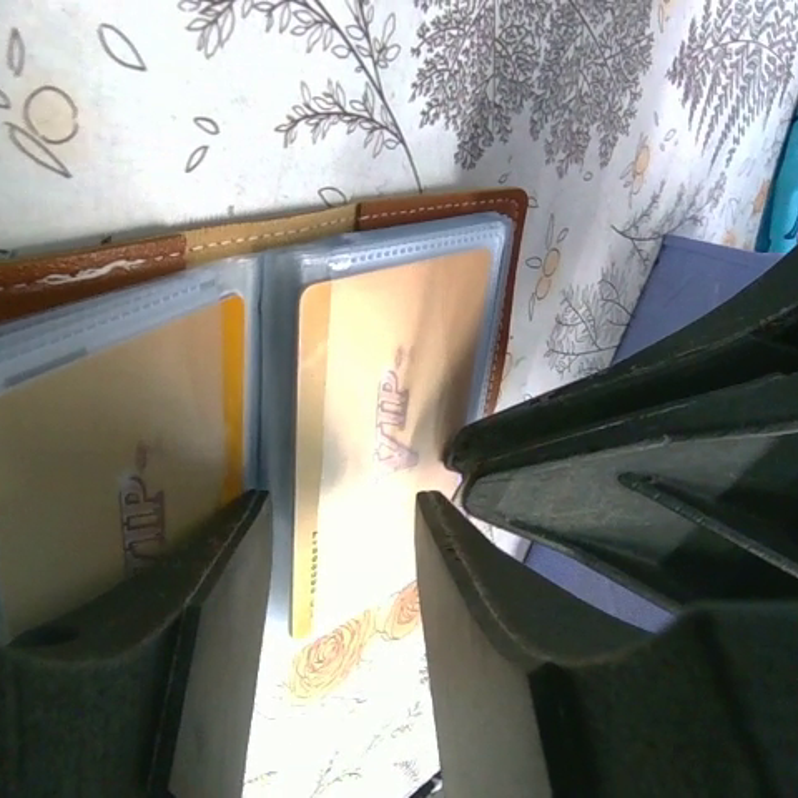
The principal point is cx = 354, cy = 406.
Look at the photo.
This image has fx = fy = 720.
Could you estimate how far the gold card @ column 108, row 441 is from the gripper's fingertips in each direction? Please give signed x, y, z in cm, where the axes are x forward, y left, z up.
[-3.9, 3.6, 1.3]
